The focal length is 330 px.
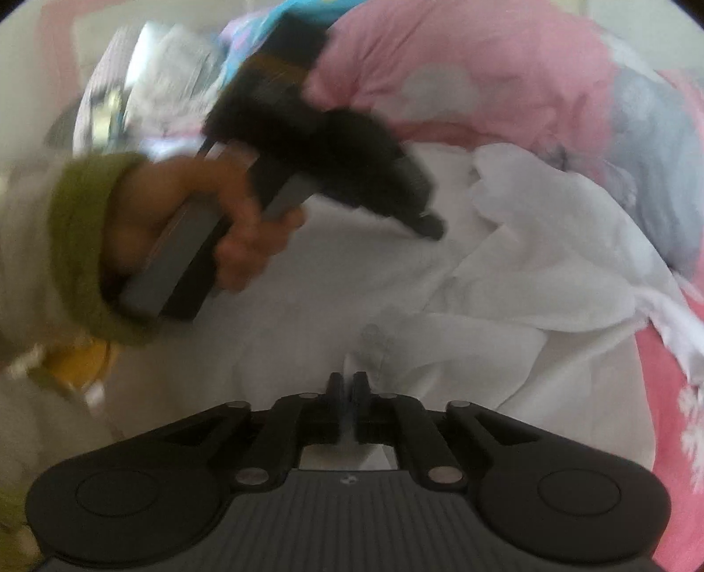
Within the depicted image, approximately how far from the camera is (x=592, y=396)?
0.15 metres

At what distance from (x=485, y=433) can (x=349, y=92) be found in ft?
1.58

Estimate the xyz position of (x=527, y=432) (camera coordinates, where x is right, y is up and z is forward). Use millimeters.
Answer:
(43, -35, 66)

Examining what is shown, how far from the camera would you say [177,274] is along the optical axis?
153 mm

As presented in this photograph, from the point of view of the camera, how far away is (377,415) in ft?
0.29

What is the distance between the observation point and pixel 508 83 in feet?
1.00

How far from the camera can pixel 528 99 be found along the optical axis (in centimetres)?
30.2

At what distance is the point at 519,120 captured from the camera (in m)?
0.34

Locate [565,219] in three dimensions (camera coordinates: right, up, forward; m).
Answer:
(0.205, 0.066, 0.267)

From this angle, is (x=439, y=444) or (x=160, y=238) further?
(x=160, y=238)

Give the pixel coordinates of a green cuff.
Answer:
(77, 246)

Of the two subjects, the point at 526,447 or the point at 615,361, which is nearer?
the point at 526,447

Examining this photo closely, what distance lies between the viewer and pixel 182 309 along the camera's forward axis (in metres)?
0.16

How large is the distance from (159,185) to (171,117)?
0.56 meters

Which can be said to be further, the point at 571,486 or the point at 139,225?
the point at 139,225

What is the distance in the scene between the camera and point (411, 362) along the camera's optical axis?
0.16m

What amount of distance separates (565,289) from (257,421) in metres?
0.20

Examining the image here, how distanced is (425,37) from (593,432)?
0.43 metres
